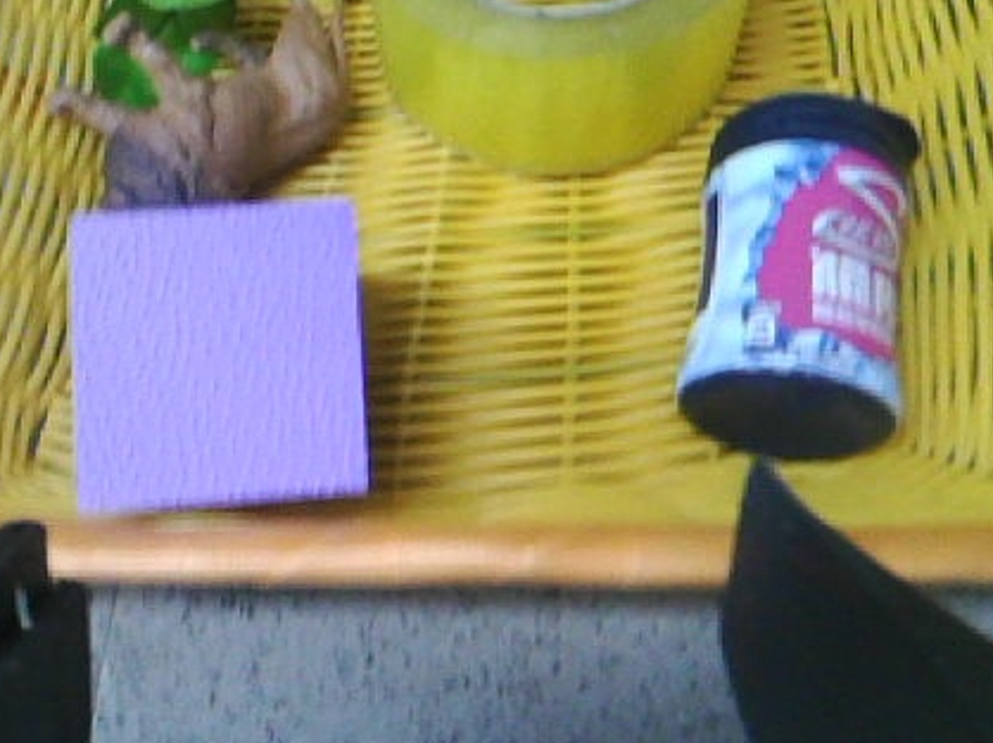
(1) If the robot turns its camera a little to the left, does the purple block near (217, 314) move toward the middle of the view?
Solution: Yes.
(2) If the tape near (568, 89) tows the small brown toy animal near (226, 136) behind it, which way is the pair heading in the image, left or right?
Solution: Right.
(3) If this picture were rotated 180 degrees, would the small jar near (792, 364) end up to the right or left of the small brown toy animal near (226, 136)?
Solution: Left.
(4) If x increases rightward in the image, is the image x of the tape near (568, 89) minus the image x of the purple block near (217, 314) negative or positive?
Solution: Positive.
(5) Where should a highlight box go to cover the small jar near (792, 364), right or left?
Solution: Right.
